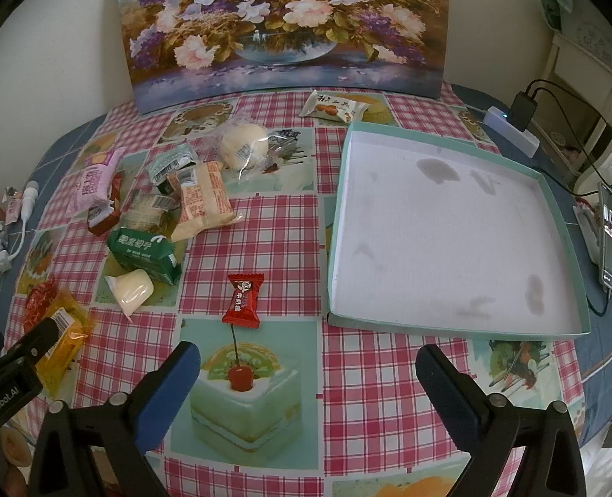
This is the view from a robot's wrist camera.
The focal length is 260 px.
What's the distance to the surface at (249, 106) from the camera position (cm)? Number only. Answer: 36.3
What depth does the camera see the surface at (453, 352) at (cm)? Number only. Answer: 17.2
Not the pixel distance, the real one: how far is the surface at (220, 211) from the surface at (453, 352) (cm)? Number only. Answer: 22.9
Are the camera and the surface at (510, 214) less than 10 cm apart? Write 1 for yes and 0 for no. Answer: 0
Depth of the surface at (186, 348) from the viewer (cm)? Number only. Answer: 8.8
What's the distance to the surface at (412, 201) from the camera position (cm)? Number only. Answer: 24.7
